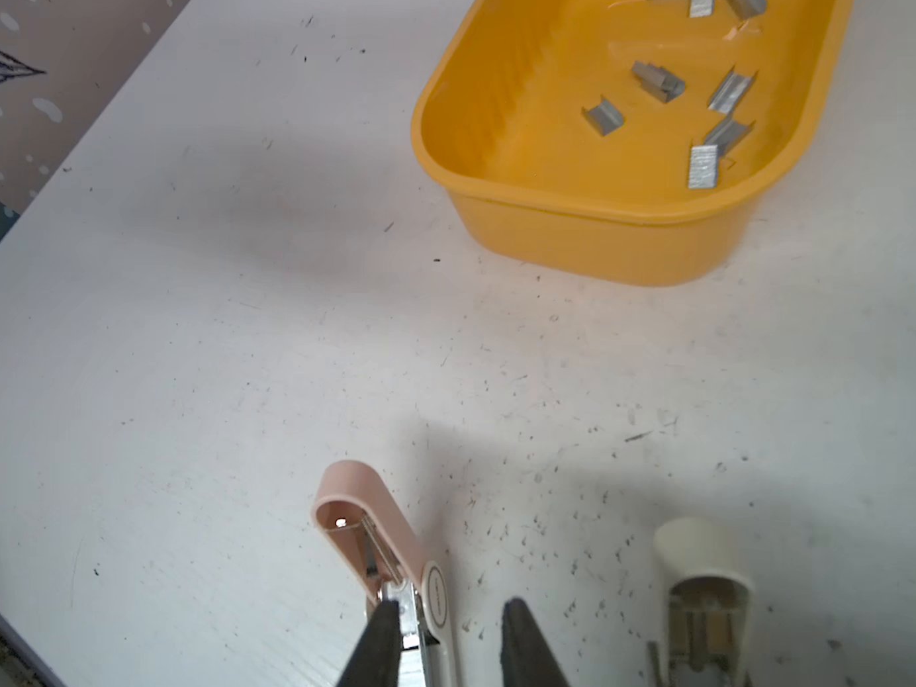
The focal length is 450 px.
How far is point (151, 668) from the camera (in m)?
0.217
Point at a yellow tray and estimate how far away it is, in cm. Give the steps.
Position in the image: (573, 200)
Opposite edges: (412, 130), (814, 130)
Size in the image = 814 − 412 = 402 px
Physical size ≈ 15.5 cm
Depth = focal length × physical size / size in the image = 450 × 15.5 / 402 = 17.4 cm
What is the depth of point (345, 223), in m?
0.299
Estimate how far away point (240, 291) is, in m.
0.304
